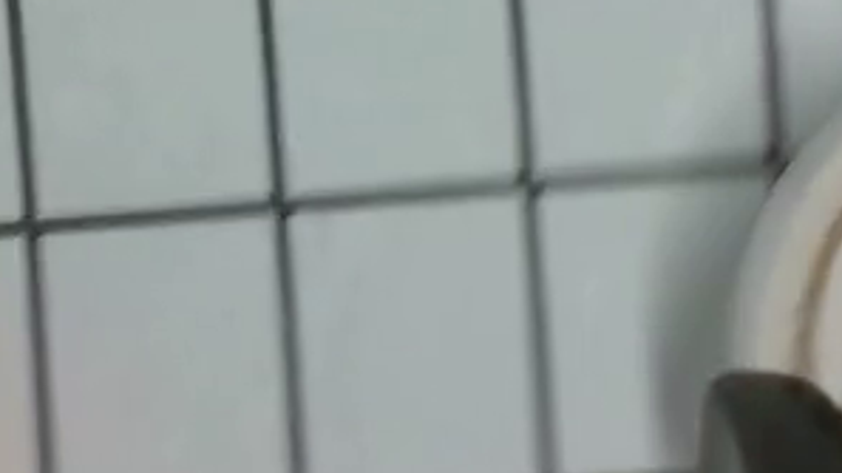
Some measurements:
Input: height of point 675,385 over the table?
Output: approximately 0 millimetres
